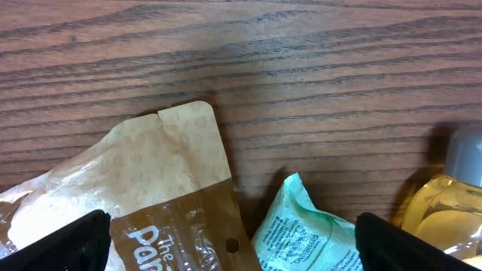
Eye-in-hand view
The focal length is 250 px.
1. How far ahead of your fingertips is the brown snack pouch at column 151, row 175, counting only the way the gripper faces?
1.0 in
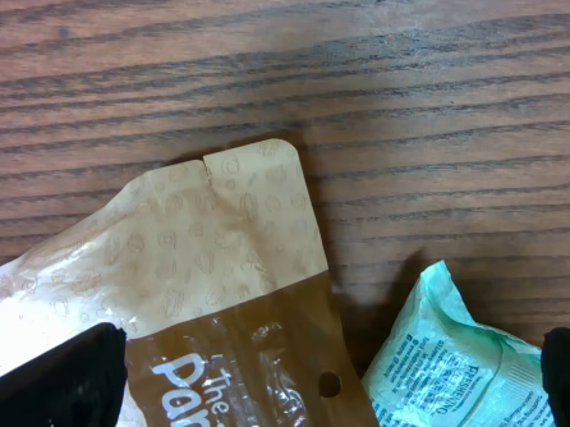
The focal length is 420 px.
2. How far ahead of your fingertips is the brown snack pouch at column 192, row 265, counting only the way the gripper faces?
1.1 in
